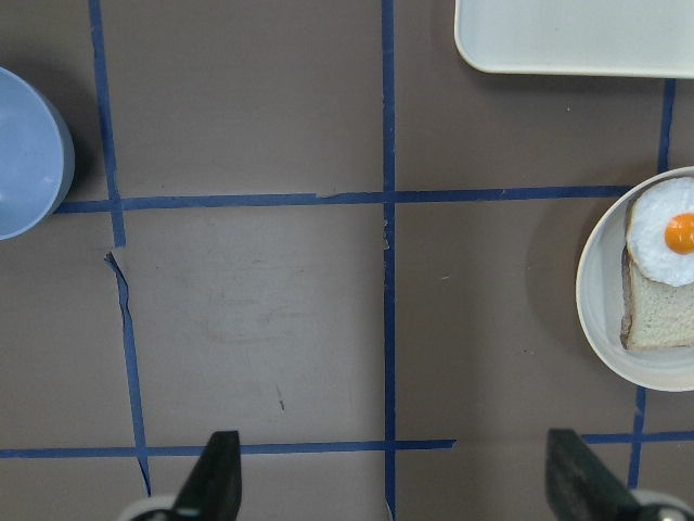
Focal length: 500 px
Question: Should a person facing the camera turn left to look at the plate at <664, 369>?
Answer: yes

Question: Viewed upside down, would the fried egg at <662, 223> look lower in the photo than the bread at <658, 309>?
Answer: yes

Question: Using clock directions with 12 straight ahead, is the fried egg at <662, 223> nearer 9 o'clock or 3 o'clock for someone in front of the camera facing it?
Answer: 9 o'clock

